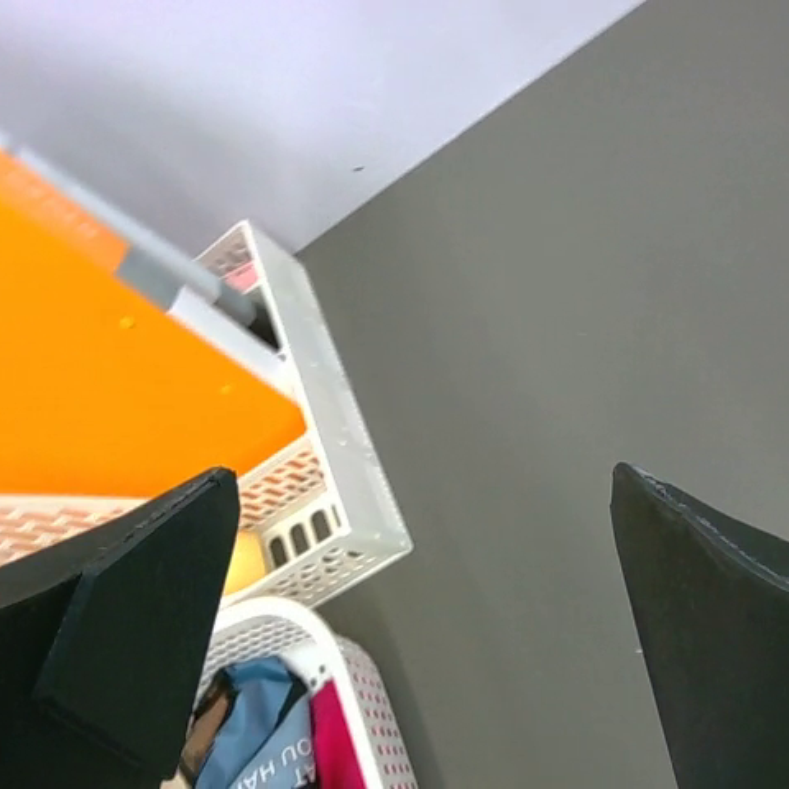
Along the gripper's forward direction, how far do the fingertips have left to the orange folder? -> 0.193 m from the fingertips.
Question for the scene: gripper goes 0.063 m ahead in its facing direction — is the white basket at (265, 625) still beyond it? -> yes
L/R offset to the orange folder from the tips? -> 0.251 m to the left, more or less.
Should you shift left or right to be lined up with the white basket at (265, 625)? -> The white basket at (265, 625)? left.
Where along the depth axis is the lattice basket at (337, 535), counting from the camera? -> Estimated at 0.424 m.
